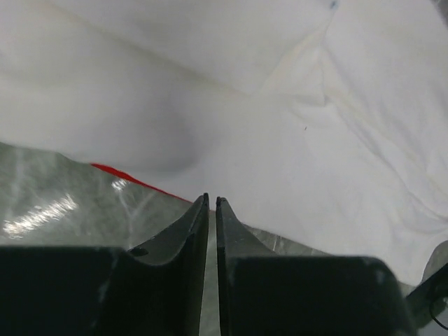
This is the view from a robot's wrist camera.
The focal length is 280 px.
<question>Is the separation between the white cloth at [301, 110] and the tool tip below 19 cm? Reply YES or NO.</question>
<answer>YES.</answer>
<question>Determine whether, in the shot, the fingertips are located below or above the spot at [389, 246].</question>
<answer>Above.</answer>
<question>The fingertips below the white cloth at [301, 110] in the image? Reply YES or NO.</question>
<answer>YES.</answer>
